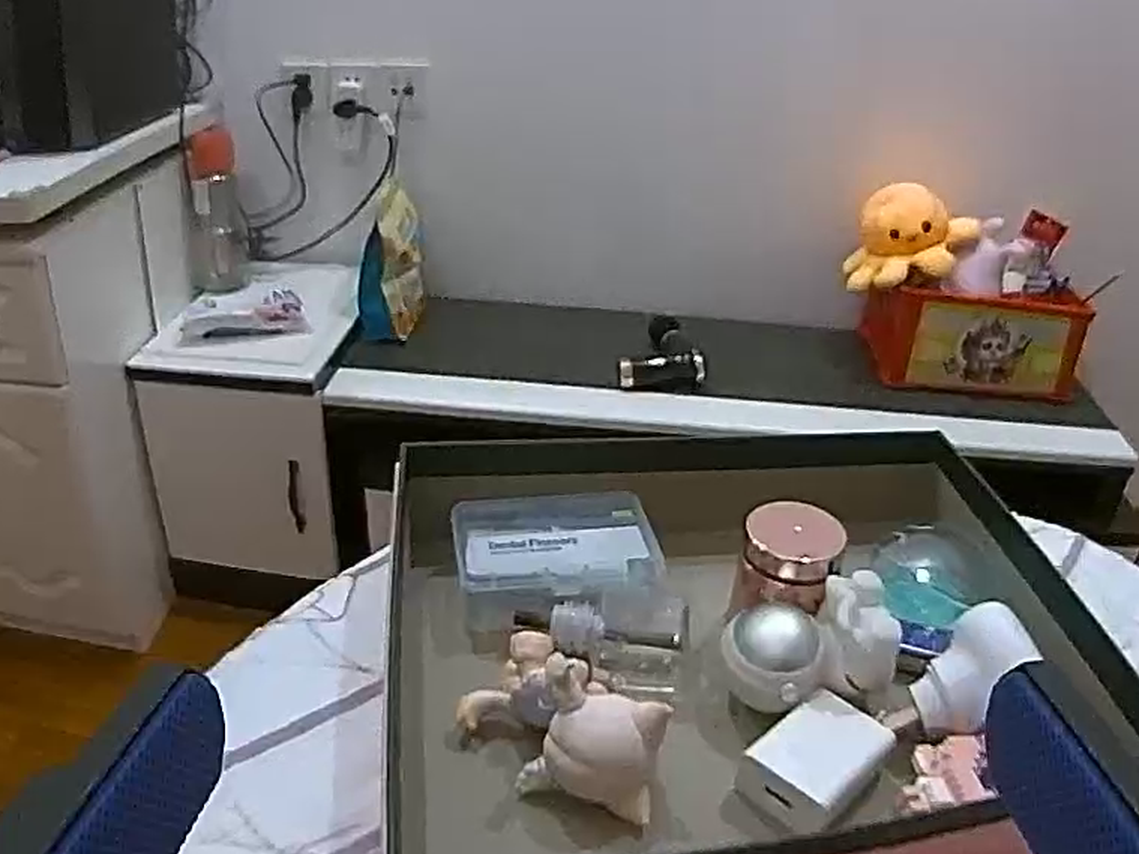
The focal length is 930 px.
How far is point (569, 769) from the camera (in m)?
0.30
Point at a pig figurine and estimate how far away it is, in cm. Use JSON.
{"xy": [605, 739], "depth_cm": 29.9}
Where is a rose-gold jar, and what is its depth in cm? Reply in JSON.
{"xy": [797, 542], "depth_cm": 37.8}
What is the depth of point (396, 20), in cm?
133.5
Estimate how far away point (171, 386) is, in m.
1.20
